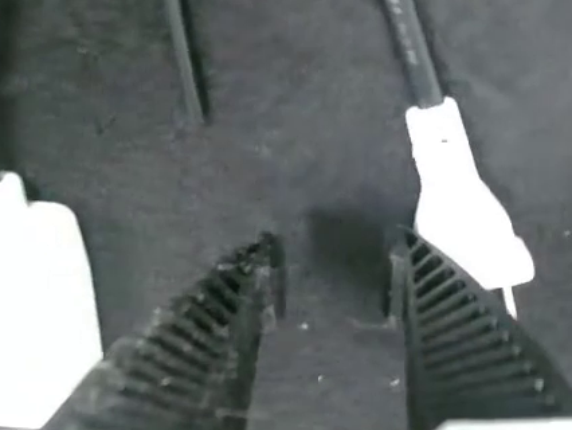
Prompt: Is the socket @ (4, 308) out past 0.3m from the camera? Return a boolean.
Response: false

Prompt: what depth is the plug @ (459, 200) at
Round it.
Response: 0.13m

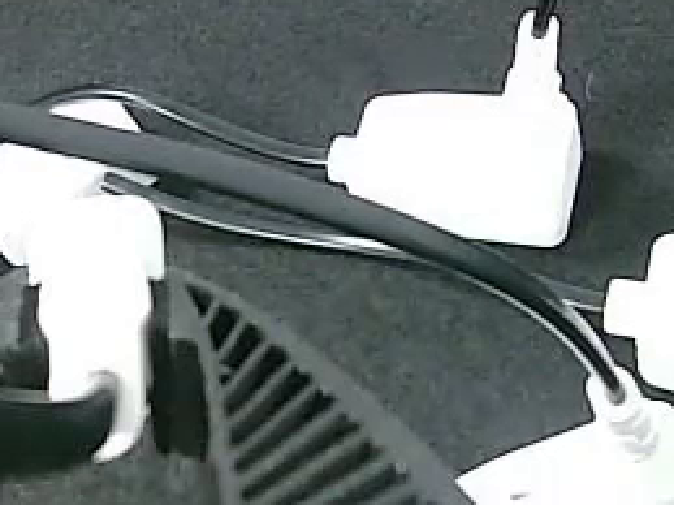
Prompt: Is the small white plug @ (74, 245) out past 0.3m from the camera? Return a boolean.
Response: false

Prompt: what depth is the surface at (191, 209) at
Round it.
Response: 0.30m

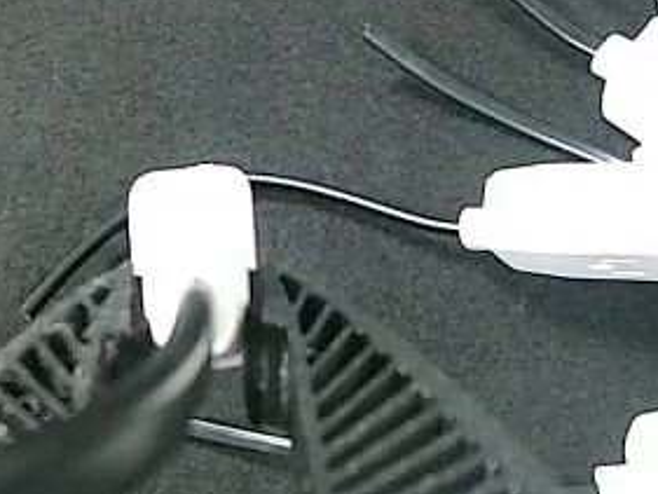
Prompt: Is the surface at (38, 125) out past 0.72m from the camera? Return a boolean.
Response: false

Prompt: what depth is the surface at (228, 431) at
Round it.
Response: 0.25m

